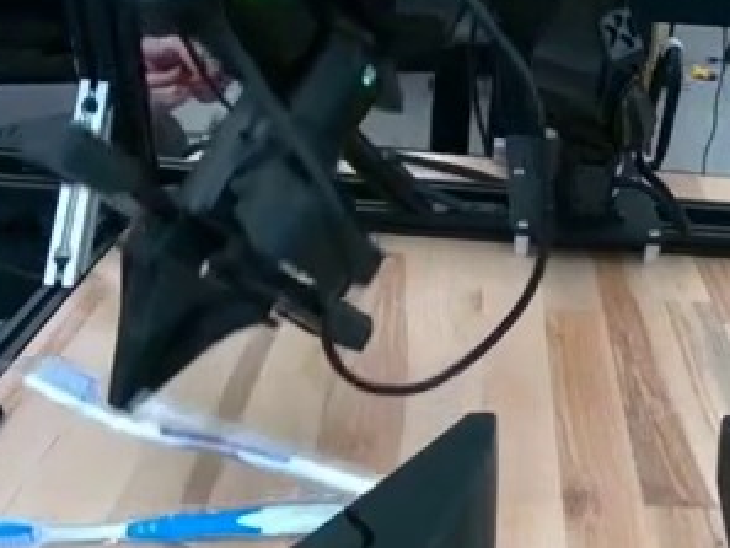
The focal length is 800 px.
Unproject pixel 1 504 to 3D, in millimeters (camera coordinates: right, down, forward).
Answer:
(-169, 111, 417)

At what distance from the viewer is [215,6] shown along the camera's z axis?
0.34m

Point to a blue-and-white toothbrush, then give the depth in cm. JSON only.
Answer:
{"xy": [141, 524], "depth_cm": 39.3}

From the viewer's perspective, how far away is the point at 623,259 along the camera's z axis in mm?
629

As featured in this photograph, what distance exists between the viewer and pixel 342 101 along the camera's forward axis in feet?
1.30

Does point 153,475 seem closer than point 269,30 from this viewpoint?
No

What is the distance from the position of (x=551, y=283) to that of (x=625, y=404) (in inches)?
5.74

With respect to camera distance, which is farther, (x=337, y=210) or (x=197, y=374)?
(x=197, y=374)

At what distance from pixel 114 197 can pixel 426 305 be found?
26.3cm

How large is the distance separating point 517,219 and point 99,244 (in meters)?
0.31

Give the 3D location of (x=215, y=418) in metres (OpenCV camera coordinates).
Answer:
(-0.081, 0.081, 0.468)

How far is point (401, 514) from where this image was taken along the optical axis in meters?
0.07

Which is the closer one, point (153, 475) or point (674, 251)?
point (153, 475)

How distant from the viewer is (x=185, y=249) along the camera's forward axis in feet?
1.25

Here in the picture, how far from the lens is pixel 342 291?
0.37m

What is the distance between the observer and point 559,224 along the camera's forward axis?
2.091 feet

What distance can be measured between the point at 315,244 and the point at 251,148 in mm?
57

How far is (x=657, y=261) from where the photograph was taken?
62.5 cm
